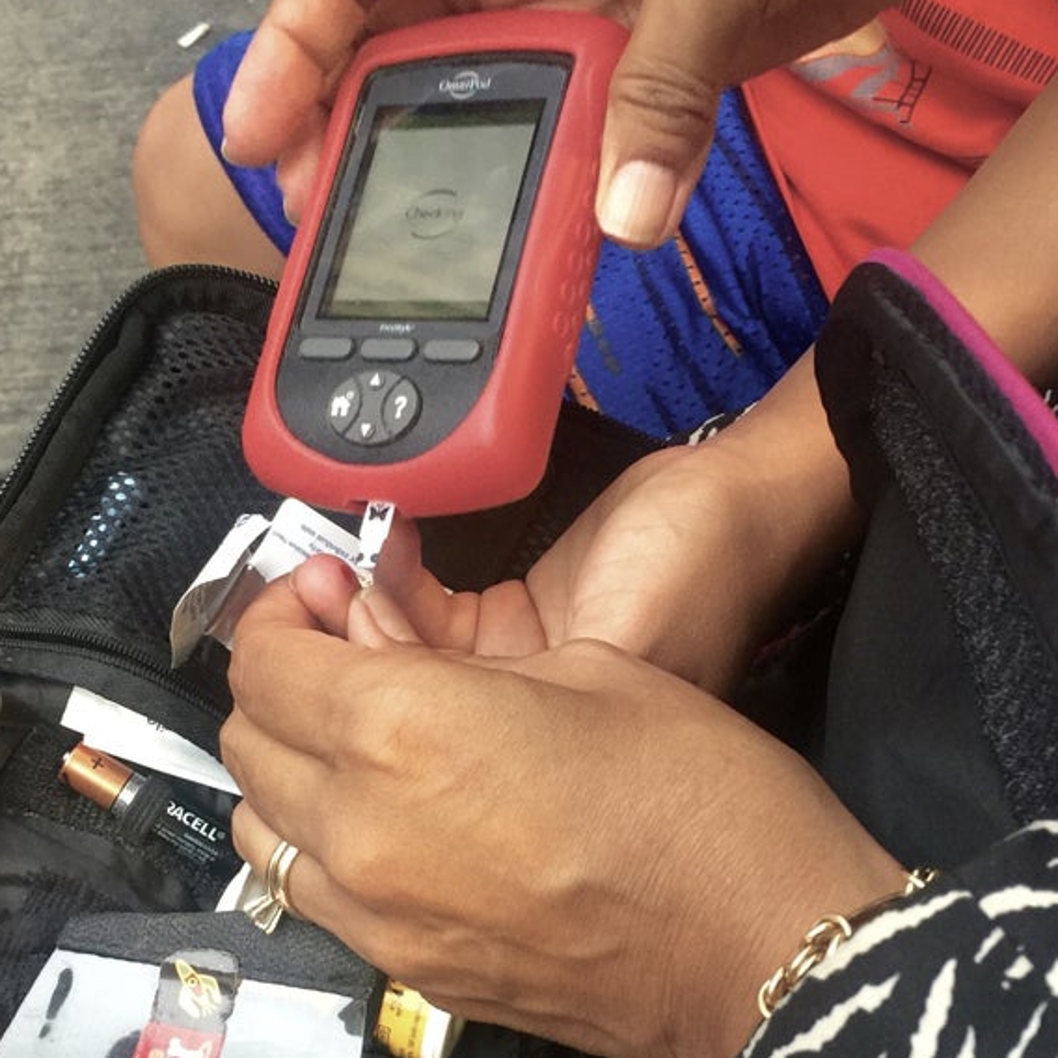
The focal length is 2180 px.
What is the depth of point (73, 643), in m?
0.60
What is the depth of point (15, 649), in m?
0.60
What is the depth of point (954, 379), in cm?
45.9
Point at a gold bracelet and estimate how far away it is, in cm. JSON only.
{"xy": [831, 941], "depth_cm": 43.9}
